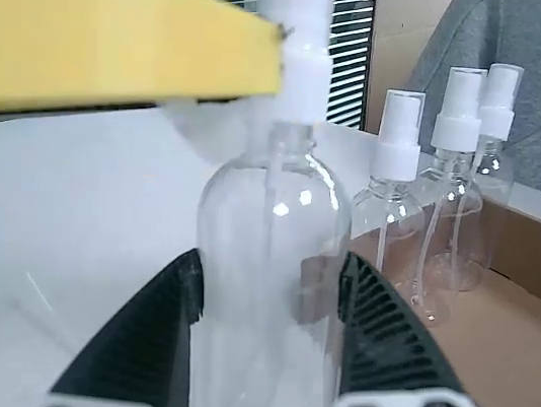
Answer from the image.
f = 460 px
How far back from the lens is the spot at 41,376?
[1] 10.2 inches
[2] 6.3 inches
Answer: 1
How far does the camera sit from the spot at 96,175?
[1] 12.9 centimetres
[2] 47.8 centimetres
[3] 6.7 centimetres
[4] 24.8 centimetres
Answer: 2
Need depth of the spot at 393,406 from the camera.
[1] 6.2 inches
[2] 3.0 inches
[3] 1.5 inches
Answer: 2
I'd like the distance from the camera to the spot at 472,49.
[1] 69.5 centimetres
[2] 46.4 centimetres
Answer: 2
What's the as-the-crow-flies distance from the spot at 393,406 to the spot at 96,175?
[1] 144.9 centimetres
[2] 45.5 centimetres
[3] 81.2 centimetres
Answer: 2
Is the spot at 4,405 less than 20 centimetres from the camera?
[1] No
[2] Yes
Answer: 1
